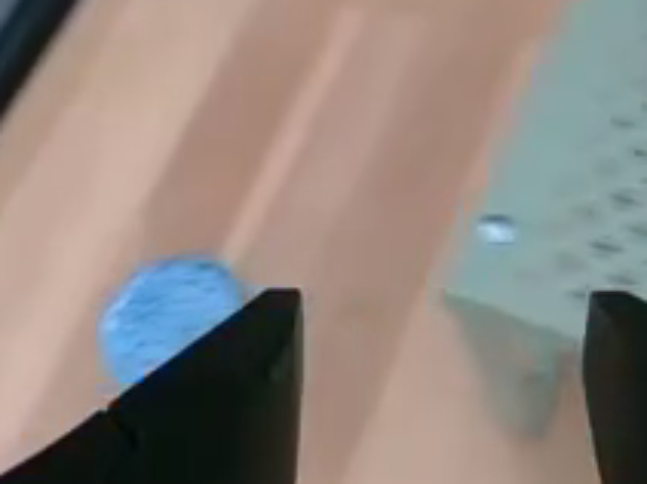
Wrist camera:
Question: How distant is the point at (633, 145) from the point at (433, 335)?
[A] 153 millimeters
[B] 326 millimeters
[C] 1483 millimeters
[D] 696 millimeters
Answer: A

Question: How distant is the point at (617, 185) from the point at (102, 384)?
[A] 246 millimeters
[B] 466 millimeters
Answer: A

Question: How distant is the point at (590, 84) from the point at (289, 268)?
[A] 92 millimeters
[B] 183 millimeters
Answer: B

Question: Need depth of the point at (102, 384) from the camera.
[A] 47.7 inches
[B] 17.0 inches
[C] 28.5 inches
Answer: B

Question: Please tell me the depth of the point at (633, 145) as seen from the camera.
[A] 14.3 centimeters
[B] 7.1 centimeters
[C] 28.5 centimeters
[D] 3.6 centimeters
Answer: C

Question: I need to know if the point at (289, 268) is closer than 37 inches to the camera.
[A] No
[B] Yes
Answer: B

